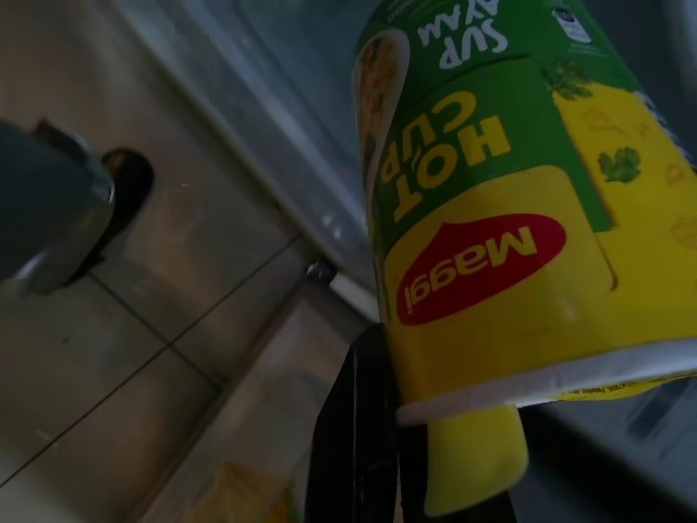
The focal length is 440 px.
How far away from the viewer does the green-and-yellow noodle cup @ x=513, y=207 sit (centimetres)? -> 6.7 cm or so.
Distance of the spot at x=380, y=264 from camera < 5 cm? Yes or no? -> No
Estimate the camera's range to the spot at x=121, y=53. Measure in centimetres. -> Its depth is about 52.6 cm.
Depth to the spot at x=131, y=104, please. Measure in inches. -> Around 21.2 in.
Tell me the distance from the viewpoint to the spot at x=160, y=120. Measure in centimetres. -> Roughly 55.4 cm from the viewpoint.
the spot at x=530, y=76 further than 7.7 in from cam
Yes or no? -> No
